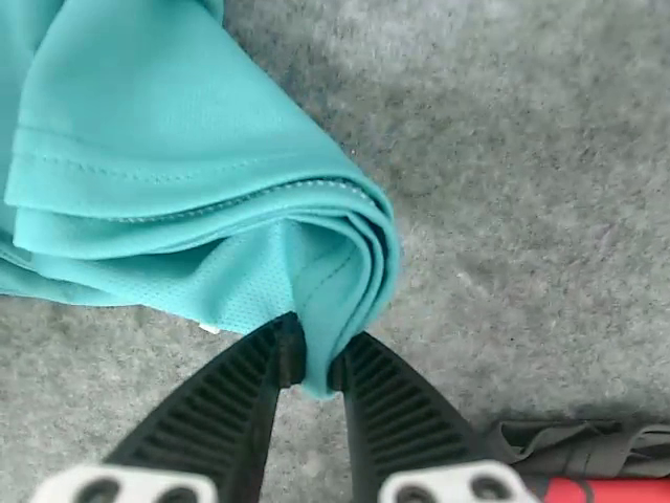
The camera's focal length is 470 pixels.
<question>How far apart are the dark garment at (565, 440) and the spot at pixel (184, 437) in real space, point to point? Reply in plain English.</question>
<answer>Measured point to point, the dark garment at (565, 440) and the spot at pixel (184, 437) are 0.178m apart.</answer>
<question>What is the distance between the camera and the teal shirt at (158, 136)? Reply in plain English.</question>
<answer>In camera coordinates, the teal shirt at (158, 136) has a depth of 0.130m.</answer>
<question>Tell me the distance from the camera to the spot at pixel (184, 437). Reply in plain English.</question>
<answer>The camera sees the spot at pixel (184, 437) at a depth of 0.085m.</answer>
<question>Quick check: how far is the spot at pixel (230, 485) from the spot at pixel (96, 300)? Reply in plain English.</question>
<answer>The vector from the spot at pixel (230, 485) to the spot at pixel (96, 300) has a length of 0.116m.</answer>
